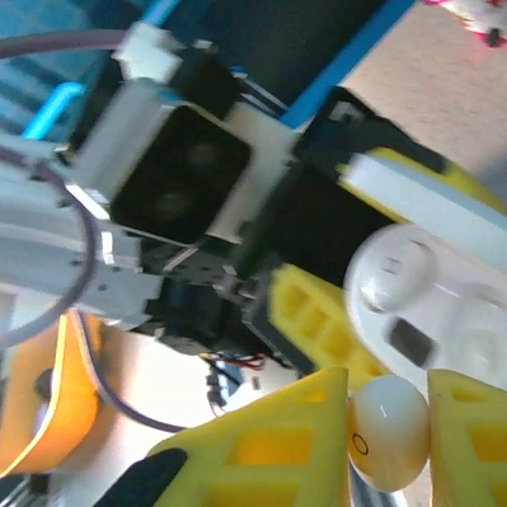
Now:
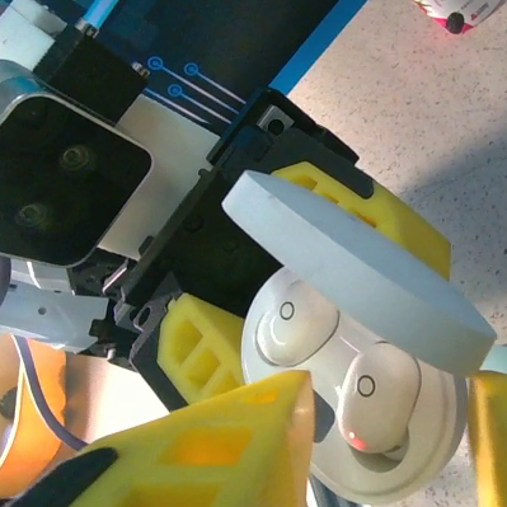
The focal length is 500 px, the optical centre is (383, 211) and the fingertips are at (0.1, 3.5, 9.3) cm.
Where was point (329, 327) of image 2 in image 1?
[429, 277]
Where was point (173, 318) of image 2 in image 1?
[279, 285]
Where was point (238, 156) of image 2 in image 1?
[325, 145]
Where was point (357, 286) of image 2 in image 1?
[478, 232]
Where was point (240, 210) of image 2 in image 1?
[366, 179]
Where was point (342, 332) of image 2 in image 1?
[435, 278]
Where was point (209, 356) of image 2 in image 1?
[316, 313]
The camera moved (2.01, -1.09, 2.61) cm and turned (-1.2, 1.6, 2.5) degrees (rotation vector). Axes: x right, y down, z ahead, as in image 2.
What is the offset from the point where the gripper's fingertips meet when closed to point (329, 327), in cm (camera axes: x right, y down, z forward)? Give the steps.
Match in image 1: (429, 277)
Lens distortion: small
Without the rotation = (429, 277) rotated by (1.2, -1.6, -2.5) degrees = (417, 264)
Shift in x = 417 - 329 = 88 px
Pixels from centre = 417 - 383 = 34 px
Depth = (focal length * move right - pixels from centre * move ahead) / shift = (500 * 2.01 - 34 * 2.61) / 88 = (1005 - 88.74) / 88 = 916.26 / 88 = 10.4 cm
Right of the camera = (x - centre x) * depth / focal length = (329 - 383) * 10.4 / 500 = -1.1 cm
Down from the camera = (y - centre y) * depth / focal length = (327 - 211) * 10.4 / 500 = 2.4 cm
From the fingertips = (right, down, depth) - fingertips = (-1.1, 2.4, 10.4) - (0.1, 3.5, 9.3) = (-1.2, -1.1, 1.1) cm
Between the fingers? maybe
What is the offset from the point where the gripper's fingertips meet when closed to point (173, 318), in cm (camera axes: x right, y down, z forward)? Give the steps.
Match in image 1: (279, 285)
Lens distortion: small
Without the rotation = (279, 285) rotated by (1.2, -1.6, -2.5) degrees = (268, 280)
Shift in x = 268 - 173 = 95 px
Pixels from centre = 268 - 383 = -115 px
Depth = (focal length * move right - pixels from centre * move ahead) / shift = (500 * 2.01 - (-115) * 2.61) / 95 = (1005 - (-300.15)) / 95 = 1305.15 / 95 = 13.7 cm
Right of the camera = (x - centre x) * depth / focal length = (173 - 383) * 13.7 / 500 = -5.8 cm
Down from the camera = (y - centre y) * depth / focal length = (318 - 211) * 13.7 / 500 = 2.9 cm
From the fingertips = (right, down, depth) - fingertips = (-5.8, 2.9, 13.7) - (0.1, 3.5, 9.3) = (-5.9, -0.6, 4.4) cm
Between the fingers? no
